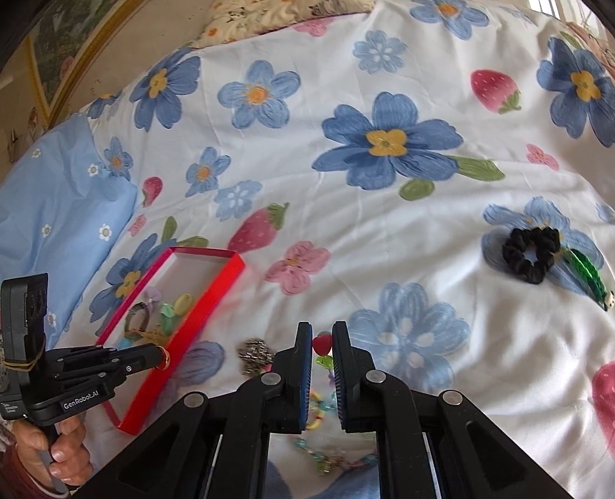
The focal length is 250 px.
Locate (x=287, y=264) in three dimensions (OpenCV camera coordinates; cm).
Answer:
(-2.5, 1.9, 31.6)

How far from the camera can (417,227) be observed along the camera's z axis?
277 mm

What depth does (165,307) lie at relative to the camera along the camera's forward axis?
304 millimetres

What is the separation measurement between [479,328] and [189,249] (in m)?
0.435

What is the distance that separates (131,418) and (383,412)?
29.2cm

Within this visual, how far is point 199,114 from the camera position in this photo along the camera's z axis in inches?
19.89

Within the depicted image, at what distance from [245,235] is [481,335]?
36.6cm

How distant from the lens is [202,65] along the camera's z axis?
0.436 metres

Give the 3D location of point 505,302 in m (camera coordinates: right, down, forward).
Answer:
(0.174, 0.044, 0.169)

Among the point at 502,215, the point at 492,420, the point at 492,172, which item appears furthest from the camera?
the point at 492,172

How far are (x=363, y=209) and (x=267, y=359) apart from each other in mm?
222

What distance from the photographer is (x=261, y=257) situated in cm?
35.1

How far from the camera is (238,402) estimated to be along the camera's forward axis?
61 mm

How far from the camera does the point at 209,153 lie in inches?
22.38

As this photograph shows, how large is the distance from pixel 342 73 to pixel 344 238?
1.233 ft

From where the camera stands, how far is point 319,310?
24.5cm

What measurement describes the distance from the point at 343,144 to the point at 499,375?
0.467m

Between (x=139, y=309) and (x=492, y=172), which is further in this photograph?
(x=139, y=309)

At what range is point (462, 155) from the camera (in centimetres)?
35.0

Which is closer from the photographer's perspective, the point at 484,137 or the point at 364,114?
the point at 484,137

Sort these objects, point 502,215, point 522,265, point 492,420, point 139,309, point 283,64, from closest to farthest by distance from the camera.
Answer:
1. point 492,420
2. point 522,265
3. point 502,215
4. point 139,309
5. point 283,64

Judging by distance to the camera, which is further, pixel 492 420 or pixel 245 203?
pixel 245 203

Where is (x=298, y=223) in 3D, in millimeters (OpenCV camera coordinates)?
(-12, -38, 365)
